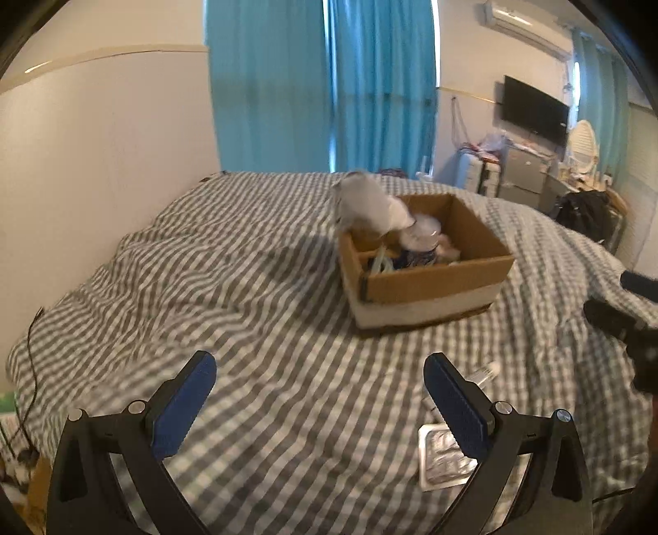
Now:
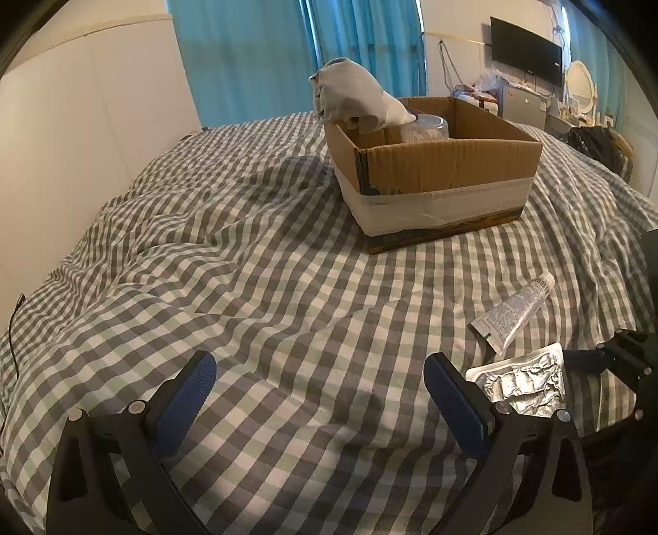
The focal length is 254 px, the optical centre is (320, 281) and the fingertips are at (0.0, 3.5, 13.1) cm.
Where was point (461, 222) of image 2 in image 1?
[435, 319]
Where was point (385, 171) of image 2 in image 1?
[379, 288]
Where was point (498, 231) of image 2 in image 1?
[465, 324]
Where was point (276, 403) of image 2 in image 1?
[289, 444]
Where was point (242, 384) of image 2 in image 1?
[268, 431]
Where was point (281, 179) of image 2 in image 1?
[295, 259]
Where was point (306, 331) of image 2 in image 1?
[310, 398]
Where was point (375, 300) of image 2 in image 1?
[359, 378]
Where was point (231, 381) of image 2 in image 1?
[261, 428]
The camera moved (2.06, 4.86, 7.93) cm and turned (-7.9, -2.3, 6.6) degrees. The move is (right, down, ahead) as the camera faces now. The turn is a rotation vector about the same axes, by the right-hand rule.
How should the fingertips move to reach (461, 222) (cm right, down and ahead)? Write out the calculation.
Same point in image 1: (435, 319)
Lens distortion: too large to triangulate
Estimated depth ≈ 22.4 cm
Right of the camera ≈ 14.4 cm
Down from the camera ≈ -6.0 cm
From the fingertips = (right, down, depth) - fingertips = (14.4, -6.0, 22.4) - (0.0, 3.5, 13.1) = (14.4, -9.5, 9.3) cm
If I closed now, would that point be between the fingertips? no
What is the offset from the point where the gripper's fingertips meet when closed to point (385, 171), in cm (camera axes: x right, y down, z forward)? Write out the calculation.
Same point in image 1: (379, 288)
Lens distortion: too large to triangulate
Estimated depth ≈ 17.4 cm
Right of the camera ≈ 4.9 cm
Down from the camera ≈ -8.3 cm
From the fingertips = (right, down, depth) - fingertips = (4.9, -8.3, 17.4) - (0.0, 3.5, 13.1) = (4.9, -11.8, 4.3) cm
If I closed now, would that point be between the fingertips? no
